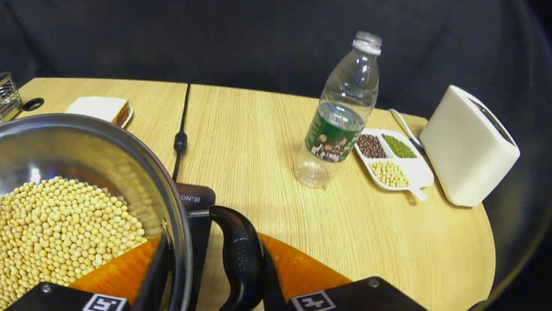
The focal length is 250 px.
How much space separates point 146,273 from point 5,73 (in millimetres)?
469

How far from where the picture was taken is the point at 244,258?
113 mm

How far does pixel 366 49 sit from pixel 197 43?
41.0 cm

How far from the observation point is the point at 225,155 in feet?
1.14

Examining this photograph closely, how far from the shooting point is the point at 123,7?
1.152 ft

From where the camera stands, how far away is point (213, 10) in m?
0.42

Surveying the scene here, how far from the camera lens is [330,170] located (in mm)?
318

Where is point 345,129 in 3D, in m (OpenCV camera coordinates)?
(0.081, -0.032, 0.269)

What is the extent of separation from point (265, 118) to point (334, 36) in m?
0.31

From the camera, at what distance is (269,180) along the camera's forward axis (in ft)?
1.10

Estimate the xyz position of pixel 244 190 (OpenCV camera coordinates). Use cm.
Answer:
(-4.0, 5.2, 30.8)

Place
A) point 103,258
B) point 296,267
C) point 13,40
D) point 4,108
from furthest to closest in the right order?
point 13,40 → point 4,108 → point 103,258 → point 296,267

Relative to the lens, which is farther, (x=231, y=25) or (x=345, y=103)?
(x=231, y=25)

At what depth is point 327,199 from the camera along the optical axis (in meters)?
0.33

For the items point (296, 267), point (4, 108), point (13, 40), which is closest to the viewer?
point (296, 267)

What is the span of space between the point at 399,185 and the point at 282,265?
1.070ft

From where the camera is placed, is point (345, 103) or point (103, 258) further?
point (345, 103)

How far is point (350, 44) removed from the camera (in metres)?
0.53

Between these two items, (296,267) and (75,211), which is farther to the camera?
(75,211)

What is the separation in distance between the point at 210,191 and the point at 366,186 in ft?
0.79

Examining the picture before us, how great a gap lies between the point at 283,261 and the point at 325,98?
8.34 inches

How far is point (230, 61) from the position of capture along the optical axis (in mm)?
525

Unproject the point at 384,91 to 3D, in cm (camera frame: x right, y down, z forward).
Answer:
(33.7, -19.8, 64.8)
